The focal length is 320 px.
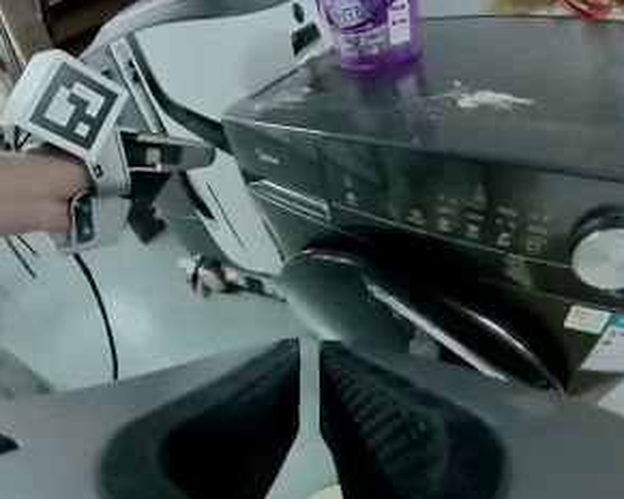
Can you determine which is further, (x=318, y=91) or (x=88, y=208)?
(x=318, y=91)

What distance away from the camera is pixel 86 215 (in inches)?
10.22

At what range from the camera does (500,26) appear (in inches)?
19.28

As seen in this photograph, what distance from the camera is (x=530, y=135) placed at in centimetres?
23.7

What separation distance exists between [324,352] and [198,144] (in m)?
0.281

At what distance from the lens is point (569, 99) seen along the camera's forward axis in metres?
0.259

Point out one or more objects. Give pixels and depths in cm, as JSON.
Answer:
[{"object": "panel", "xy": [479, 215], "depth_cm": 27.9}, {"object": "round door", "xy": [436, 315], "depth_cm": 36.5}]

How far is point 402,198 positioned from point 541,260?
149 millimetres

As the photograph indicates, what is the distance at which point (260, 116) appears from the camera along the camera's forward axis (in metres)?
0.414

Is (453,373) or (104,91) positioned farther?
(104,91)

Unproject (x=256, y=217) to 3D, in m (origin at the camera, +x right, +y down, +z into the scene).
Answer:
(-0.159, -0.090, 0.912)

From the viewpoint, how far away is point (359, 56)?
17.23 inches

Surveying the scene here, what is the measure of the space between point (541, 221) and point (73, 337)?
1977 mm

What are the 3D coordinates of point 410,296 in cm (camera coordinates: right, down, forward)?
(11.3, 5.6, 36.9)

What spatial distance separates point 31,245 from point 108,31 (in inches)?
100.68

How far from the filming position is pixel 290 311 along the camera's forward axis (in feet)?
4.305

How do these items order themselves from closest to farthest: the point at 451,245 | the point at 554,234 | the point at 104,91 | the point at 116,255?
the point at 104,91
the point at 554,234
the point at 451,245
the point at 116,255

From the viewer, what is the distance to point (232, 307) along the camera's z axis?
1.404m
